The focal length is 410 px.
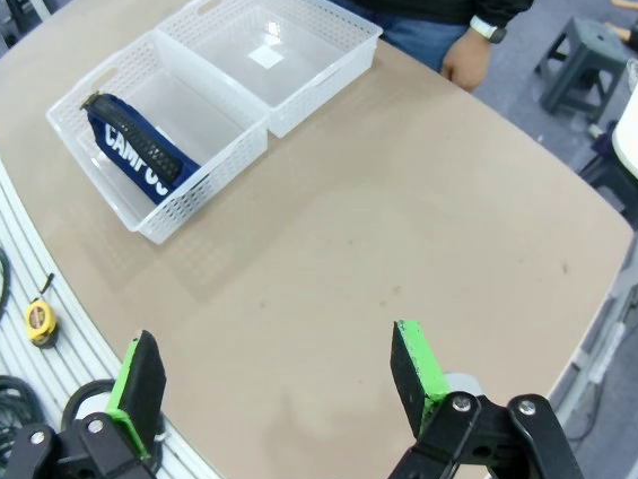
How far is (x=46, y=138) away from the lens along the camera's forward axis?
22.66 inches

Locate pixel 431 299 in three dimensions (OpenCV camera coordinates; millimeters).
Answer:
(131, 70, 463)

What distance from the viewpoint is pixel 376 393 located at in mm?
432

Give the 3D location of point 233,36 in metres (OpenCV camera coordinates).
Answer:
(-0.144, -0.344, 0.631)

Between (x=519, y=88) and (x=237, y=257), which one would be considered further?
(x=519, y=88)

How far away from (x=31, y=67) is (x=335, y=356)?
2.633 ft

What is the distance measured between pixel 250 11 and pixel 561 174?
57.4 cm

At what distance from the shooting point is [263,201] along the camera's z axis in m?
0.571

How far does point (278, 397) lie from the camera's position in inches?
17.88

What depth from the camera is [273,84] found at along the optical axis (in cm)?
60.0

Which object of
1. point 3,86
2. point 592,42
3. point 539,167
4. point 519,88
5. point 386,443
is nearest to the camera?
point 386,443

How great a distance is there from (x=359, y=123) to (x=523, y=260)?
30.8 centimetres

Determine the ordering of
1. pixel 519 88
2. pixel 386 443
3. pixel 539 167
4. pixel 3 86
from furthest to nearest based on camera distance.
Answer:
1. pixel 519 88
2. pixel 3 86
3. pixel 539 167
4. pixel 386 443

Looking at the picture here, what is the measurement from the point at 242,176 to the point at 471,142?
325 millimetres

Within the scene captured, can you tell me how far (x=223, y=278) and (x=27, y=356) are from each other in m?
0.359

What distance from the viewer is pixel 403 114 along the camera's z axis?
0.589m

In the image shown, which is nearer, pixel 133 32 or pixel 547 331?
pixel 547 331

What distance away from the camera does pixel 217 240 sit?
545 mm

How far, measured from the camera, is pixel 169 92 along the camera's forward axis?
1.933ft

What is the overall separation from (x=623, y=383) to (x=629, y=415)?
11.7 cm

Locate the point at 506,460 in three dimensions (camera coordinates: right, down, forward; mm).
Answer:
(50, 58, 90)

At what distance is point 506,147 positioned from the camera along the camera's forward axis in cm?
52.2

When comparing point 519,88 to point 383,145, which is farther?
point 519,88
